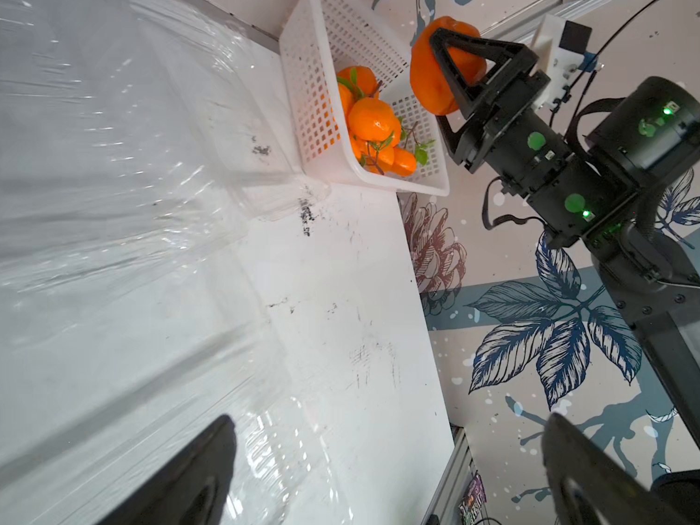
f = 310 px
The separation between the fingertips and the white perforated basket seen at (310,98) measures 390 millimetres.
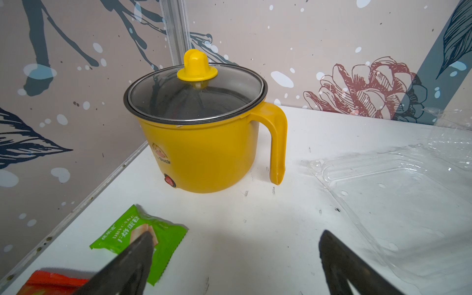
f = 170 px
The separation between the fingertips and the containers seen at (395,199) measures 258 millimetres.
